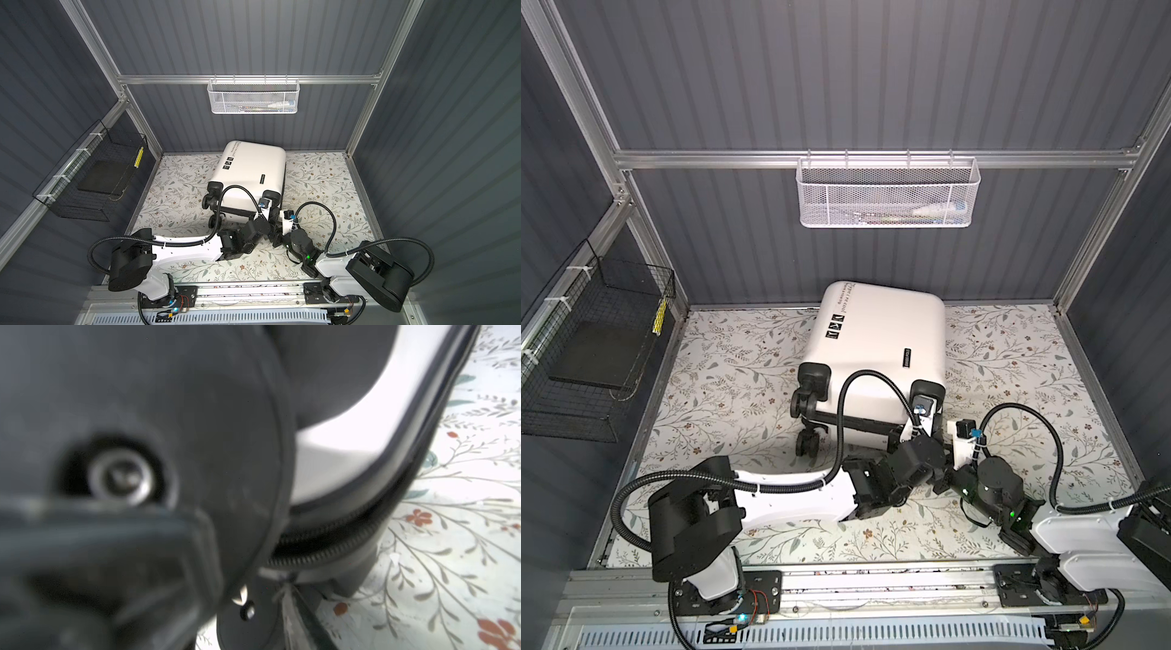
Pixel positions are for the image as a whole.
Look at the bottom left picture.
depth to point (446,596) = 6 inches
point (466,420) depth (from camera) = 9 inches
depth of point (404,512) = 7 inches
